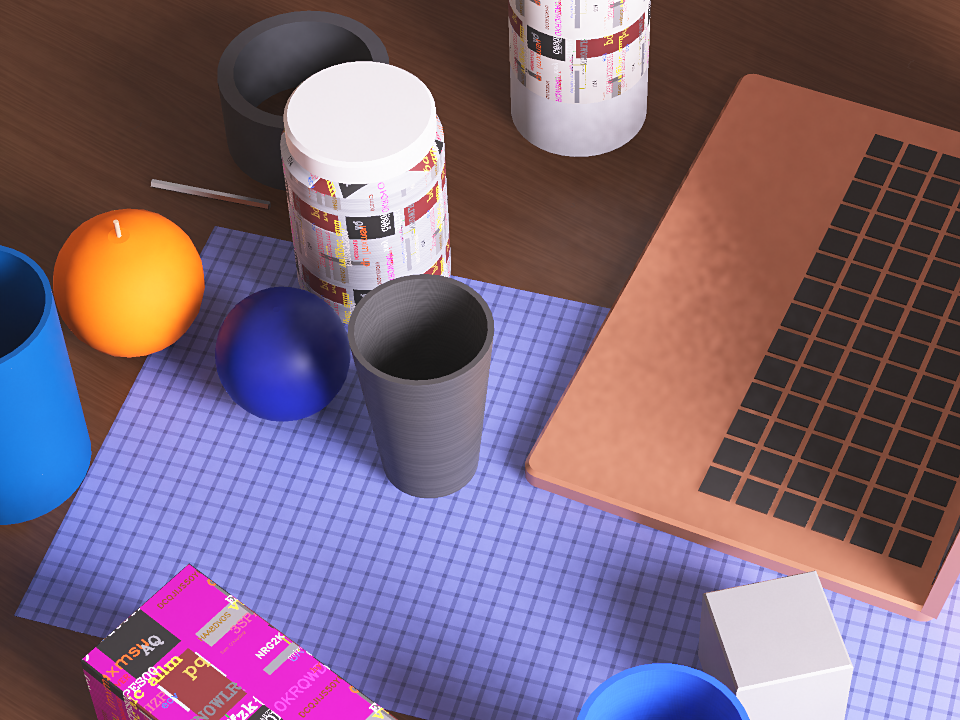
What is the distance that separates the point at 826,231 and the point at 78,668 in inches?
17.61

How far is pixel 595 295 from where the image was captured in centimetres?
120.8

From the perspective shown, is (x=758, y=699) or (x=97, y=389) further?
(x=97, y=389)

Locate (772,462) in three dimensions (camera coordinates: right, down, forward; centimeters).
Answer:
(14.1, 4.9, 111.8)

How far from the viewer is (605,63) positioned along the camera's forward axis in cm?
122.3

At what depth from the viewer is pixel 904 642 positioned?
1065mm

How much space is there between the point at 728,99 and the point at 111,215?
0.352 m

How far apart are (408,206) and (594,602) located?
21.4 cm

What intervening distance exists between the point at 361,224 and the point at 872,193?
0.935 ft

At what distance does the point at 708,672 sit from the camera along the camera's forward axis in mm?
1045

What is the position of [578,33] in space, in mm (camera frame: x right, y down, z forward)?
(51, -170, 1204)

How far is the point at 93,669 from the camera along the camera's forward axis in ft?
3.242

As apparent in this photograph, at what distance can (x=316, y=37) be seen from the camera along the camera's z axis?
128.8 centimetres

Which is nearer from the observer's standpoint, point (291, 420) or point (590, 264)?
point (291, 420)

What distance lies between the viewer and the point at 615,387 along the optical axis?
115.2 cm

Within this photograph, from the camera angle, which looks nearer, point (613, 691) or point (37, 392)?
point (613, 691)

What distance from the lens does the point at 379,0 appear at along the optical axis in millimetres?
1361
